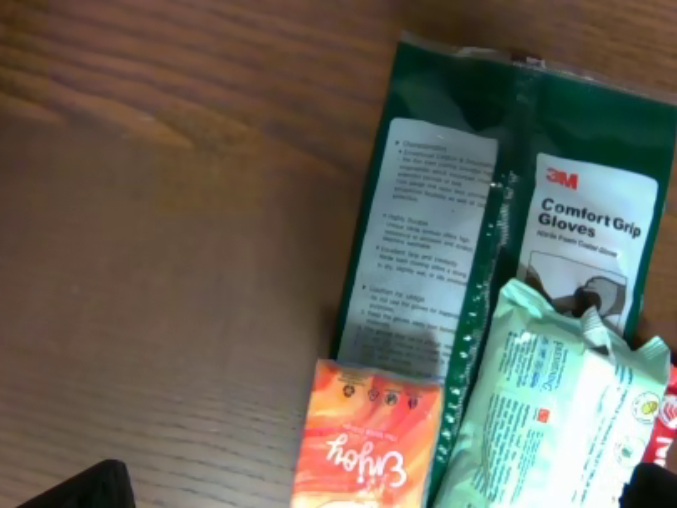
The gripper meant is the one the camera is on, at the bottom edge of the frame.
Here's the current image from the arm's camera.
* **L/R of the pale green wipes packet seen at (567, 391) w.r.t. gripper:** Right.
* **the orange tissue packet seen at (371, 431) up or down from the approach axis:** Down.
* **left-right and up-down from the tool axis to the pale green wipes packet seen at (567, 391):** Right 7.7 cm / down 5.4 cm.
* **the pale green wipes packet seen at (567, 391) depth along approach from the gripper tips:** 10.7 cm.
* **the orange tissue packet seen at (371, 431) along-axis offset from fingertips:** 9.1 cm.
